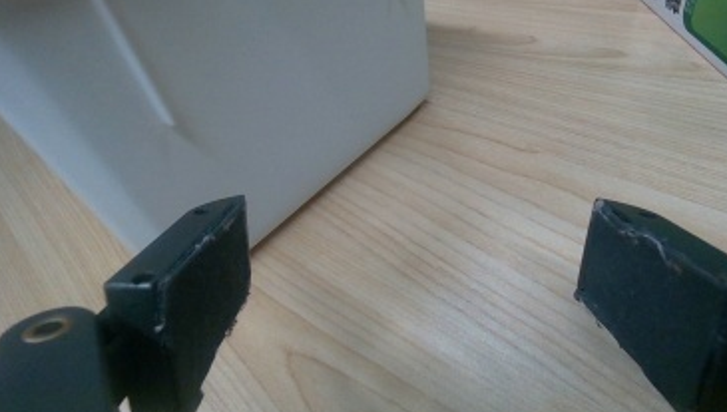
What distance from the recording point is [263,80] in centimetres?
14.6

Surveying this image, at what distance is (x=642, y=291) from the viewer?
7.7 centimetres

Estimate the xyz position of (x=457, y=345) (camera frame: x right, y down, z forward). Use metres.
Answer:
(0.029, 0.043, 0.134)

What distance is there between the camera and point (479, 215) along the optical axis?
169 millimetres

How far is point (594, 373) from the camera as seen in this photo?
0.394 feet

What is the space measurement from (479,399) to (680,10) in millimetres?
231

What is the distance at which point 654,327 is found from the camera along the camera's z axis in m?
0.07

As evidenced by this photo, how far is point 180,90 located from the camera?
0.413 feet

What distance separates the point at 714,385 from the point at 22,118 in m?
0.15

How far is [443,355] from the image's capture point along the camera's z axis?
132mm

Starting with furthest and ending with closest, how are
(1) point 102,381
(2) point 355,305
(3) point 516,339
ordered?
(2) point 355,305 > (3) point 516,339 > (1) point 102,381

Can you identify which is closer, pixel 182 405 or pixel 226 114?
pixel 182 405

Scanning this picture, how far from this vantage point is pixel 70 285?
185mm

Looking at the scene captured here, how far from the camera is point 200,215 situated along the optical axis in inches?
3.46

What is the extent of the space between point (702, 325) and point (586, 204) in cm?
10.5

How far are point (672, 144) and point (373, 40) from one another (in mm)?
130

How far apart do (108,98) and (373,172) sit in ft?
0.37

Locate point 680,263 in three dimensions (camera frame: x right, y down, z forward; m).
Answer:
(0.051, 0.009, 0.068)

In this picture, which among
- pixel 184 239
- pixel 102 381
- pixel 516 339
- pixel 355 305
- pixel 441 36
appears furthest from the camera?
pixel 441 36

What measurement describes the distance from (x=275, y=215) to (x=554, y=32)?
203mm

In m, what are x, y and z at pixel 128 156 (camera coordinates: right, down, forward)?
(-0.066, -0.014, 0.123)

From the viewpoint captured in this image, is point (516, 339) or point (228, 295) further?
point (516, 339)

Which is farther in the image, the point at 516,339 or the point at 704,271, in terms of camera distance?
the point at 516,339
